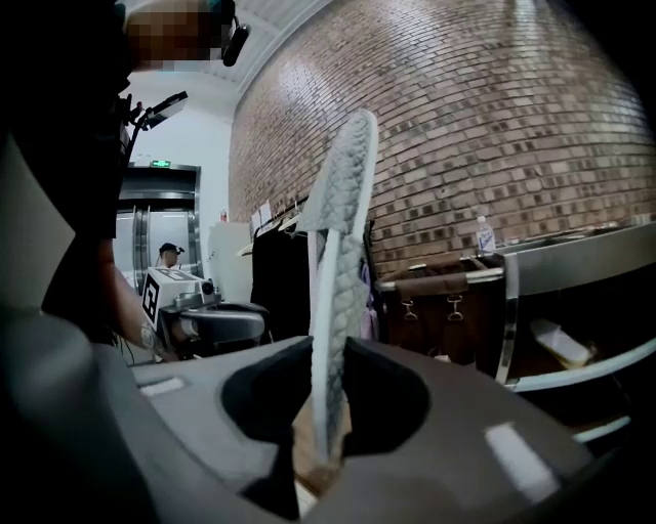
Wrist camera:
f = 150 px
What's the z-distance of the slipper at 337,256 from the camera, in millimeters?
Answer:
Roughly 90 mm from the viewpoint.
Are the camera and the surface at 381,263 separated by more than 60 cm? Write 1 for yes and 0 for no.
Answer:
1
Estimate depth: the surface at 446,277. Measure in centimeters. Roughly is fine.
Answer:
Roughly 27 cm from the viewpoint.
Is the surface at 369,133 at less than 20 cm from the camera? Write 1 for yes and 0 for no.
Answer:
1
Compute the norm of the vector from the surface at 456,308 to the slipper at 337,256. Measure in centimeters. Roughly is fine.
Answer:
Estimated: 33 cm.
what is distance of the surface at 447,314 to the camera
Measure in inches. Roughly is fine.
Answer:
It's 11 in away.
